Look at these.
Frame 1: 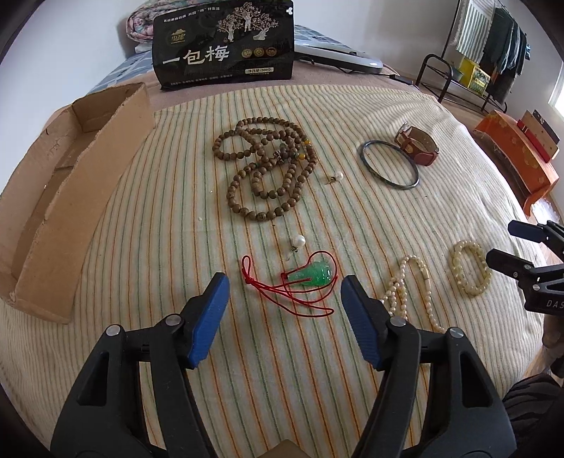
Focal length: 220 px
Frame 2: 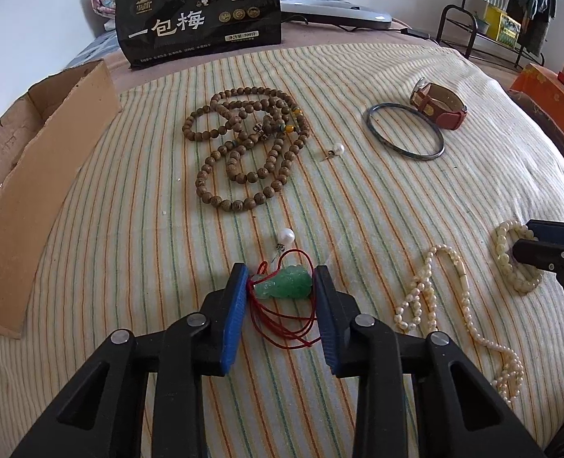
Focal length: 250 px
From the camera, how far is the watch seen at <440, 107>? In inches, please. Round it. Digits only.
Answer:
7
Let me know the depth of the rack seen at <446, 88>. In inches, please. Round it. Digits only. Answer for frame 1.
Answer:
43
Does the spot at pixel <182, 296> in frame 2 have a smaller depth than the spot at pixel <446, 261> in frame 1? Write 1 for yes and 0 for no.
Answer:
1
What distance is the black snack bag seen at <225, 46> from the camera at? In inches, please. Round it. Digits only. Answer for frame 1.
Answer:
10
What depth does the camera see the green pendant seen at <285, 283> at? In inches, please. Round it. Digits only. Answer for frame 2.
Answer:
5
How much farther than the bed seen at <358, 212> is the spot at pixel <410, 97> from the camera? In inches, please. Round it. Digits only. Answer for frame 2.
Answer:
2
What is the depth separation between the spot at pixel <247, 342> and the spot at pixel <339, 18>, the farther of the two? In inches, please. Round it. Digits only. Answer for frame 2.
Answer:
8
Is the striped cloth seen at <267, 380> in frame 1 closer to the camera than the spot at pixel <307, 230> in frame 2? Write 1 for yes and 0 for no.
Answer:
1
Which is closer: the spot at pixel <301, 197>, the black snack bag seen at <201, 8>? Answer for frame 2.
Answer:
spot at pixel <301, 197>
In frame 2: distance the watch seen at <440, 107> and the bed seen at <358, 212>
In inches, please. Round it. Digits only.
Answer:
5
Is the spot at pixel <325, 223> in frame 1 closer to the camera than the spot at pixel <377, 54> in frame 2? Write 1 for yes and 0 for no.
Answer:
1
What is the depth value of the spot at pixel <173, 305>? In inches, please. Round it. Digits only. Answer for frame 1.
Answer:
5
